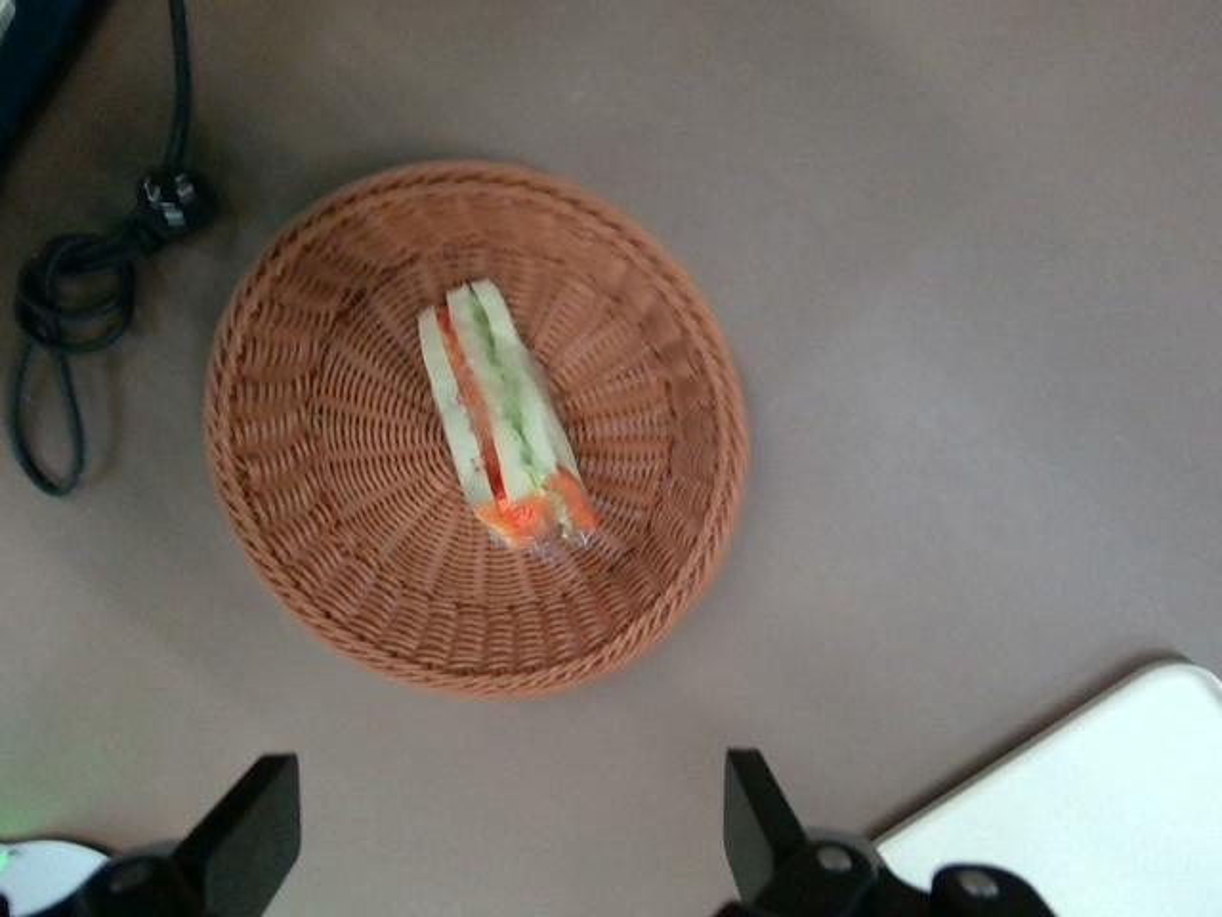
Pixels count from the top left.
Judging by eye, the cream-beige tray is 48.4 cm from the camera.
Judging by eye, the sandwich is 33.3 cm from the camera.
Judging by eye, the round reddish-brown wicker basket is 42.8 cm from the camera.
The round reddish-brown wicker basket measures 29.2 cm across.
